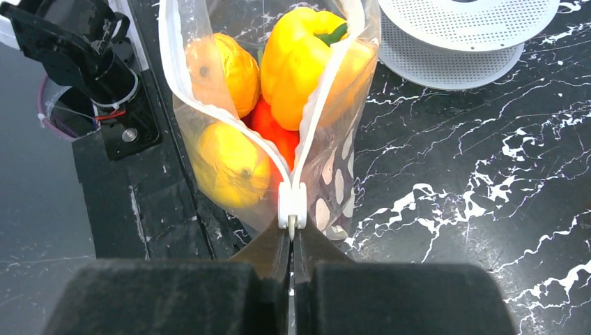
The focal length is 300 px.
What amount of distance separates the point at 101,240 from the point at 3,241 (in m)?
0.122

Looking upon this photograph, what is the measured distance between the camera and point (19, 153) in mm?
394

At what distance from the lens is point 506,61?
37.4 cm

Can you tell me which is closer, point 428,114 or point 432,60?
point 428,114

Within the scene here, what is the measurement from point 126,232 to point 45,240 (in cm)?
9.8

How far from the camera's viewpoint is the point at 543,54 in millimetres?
377

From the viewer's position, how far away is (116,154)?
37.5cm

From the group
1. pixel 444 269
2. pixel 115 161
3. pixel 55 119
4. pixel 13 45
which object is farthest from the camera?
pixel 55 119

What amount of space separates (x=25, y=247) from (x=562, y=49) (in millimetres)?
690

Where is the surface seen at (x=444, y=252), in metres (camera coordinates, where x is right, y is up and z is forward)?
(0.149, -0.082, 0.300)

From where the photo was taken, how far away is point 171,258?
32.4 centimetres

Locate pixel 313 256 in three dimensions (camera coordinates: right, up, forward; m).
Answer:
(0.005, -0.024, 0.083)

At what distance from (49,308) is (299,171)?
14.03 inches

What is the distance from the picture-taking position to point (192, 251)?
327 mm

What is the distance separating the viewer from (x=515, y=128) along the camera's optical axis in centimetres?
34.3

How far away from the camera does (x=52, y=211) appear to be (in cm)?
35.7

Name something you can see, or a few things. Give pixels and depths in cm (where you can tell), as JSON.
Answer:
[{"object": "orange fruit", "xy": [226, 67]}, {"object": "yellow pepper", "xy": [300, 60], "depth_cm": 19.3}, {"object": "zipper", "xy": [291, 206], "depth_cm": 10.9}]

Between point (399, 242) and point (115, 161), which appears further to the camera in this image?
point (115, 161)
